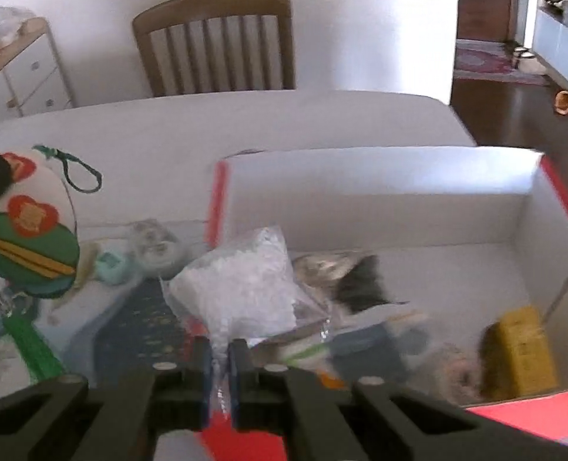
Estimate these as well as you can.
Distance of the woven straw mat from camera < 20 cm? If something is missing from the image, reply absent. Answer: absent
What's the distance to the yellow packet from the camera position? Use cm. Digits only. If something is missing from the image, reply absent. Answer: 27.4
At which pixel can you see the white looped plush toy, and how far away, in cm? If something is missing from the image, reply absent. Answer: absent
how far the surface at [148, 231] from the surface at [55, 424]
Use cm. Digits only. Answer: 37.9
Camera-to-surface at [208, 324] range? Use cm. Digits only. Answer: 13.6
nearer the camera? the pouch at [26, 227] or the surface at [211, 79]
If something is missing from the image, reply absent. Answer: pouch at [26, 227]
